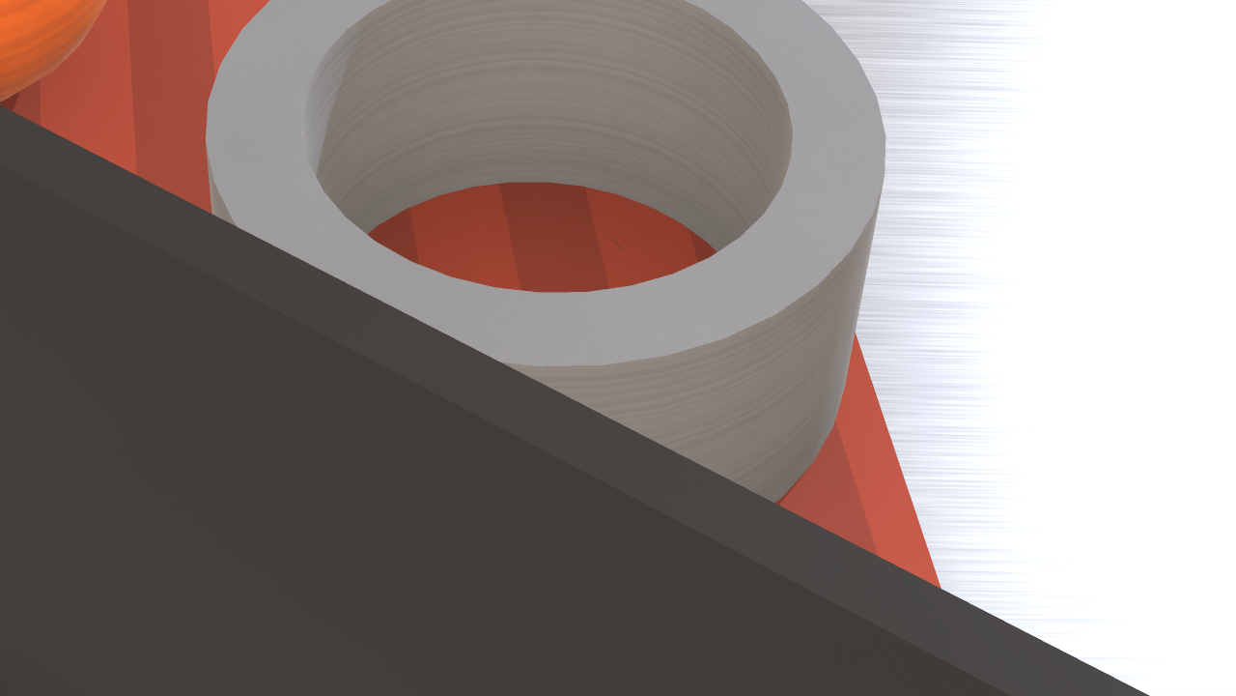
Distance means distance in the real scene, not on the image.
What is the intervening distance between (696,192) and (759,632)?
0.199 m

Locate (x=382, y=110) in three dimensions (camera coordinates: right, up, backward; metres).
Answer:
(-0.040, 0.040, -0.401)

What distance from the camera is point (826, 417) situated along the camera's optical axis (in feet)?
1.255

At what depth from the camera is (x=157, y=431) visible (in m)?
0.264

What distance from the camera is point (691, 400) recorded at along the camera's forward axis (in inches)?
13.57

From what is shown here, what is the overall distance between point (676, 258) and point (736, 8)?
0.049 metres

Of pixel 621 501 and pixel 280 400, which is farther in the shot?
pixel 280 400

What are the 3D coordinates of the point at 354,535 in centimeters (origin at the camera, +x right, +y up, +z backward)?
(-2.8, -2.0, -25.5)

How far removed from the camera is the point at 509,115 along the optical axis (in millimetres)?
417

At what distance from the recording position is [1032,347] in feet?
1.347

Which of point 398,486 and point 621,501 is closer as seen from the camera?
point 621,501

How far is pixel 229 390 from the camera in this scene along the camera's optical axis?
0.251 m

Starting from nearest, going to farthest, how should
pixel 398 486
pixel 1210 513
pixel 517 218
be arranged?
1. pixel 398 486
2. pixel 1210 513
3. pixel 517 218

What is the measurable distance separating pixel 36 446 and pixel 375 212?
14.0cm

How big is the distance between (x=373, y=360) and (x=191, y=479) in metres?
0.044

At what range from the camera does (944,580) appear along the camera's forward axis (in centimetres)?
37.4

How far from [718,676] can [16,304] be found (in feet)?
0.298

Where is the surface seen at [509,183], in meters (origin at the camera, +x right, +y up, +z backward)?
(-0.020, 0.030, -0.428)

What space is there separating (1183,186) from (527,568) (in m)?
0.238

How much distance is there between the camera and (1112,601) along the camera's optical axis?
0.373 metres

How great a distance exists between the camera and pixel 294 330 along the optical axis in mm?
237

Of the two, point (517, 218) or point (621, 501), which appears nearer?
point (621, 501)

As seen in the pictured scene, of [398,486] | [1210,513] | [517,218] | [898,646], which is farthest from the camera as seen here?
[517,218]
